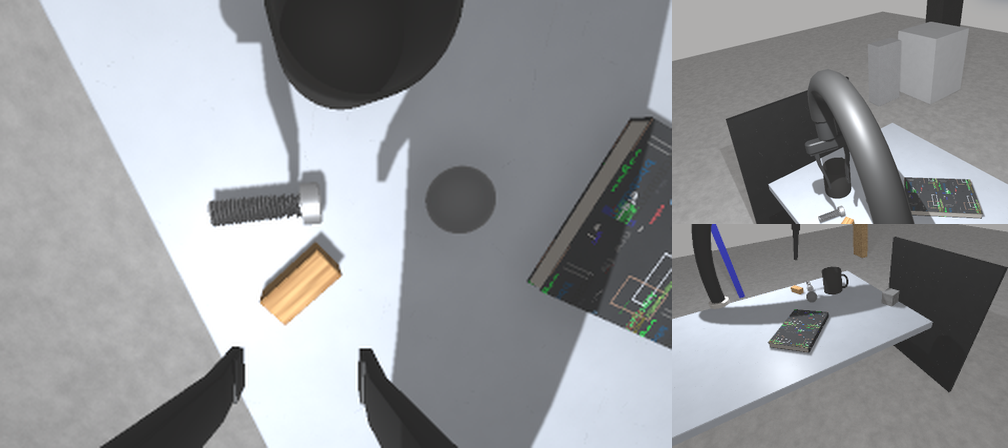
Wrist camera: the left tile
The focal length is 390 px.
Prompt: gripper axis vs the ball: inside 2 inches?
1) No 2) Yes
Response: 1

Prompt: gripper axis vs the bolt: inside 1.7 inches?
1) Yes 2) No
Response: 2

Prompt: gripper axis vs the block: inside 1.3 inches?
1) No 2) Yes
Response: 2

